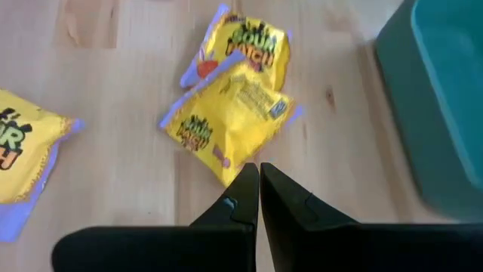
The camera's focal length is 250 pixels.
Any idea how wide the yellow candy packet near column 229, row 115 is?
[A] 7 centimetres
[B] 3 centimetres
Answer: [A] 7 centimetres
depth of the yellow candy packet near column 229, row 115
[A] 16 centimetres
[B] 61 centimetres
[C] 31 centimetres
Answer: [A] 16 centimetres
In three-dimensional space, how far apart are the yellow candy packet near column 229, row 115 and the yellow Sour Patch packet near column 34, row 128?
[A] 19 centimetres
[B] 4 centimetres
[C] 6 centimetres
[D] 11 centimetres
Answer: [D] 11 centimetres
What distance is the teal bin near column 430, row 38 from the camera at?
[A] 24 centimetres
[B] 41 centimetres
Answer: [A] 24 centimetres
